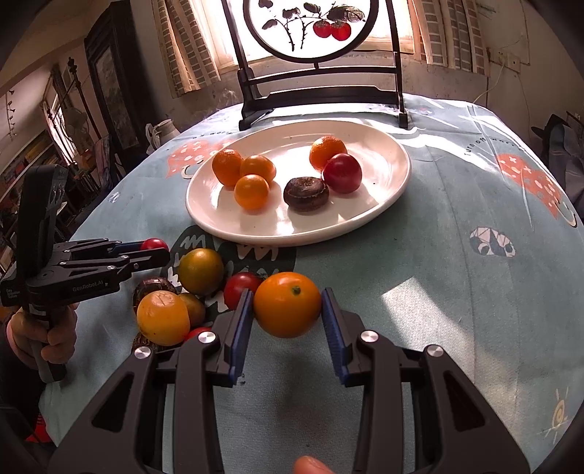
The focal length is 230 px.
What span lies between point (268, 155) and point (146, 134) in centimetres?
116.3

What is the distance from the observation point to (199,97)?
1.113m

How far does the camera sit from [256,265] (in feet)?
0.594

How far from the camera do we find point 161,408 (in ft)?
0.175

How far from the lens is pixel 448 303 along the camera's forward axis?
0.121 meters

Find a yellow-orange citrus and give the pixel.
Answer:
(163, 318)

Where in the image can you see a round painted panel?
(317, 28)

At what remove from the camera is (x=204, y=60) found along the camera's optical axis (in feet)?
2.765

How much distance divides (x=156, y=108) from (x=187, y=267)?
5.560 ft

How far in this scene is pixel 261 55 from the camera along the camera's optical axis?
0.835m

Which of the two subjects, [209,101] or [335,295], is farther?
[209,101]

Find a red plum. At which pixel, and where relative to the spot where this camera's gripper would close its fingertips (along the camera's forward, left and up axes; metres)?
(342, 173), offset (0.067, -0.047, 0.096)

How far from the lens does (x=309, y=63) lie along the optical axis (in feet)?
1.201

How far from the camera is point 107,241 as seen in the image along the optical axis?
188 millimetres

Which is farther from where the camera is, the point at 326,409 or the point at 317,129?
the point at 317,129

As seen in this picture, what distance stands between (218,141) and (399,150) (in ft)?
1.139

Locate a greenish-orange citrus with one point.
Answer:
(200, 271)

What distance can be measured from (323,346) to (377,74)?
1.089 m

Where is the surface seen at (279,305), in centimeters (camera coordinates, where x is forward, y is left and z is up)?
(10.6, 0.5, -3.3)

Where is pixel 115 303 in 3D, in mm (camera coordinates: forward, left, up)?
(188, 194, -73)

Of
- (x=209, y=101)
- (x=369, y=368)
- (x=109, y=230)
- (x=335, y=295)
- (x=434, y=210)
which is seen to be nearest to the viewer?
(x=369, y=368)

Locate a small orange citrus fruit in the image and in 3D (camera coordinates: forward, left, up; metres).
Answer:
[288,304], at (0.105, 0.001, -0.032)

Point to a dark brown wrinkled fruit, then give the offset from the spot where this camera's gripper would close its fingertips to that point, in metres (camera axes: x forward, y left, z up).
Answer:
[305,194], offset (0.067, -0.013, 0.075)
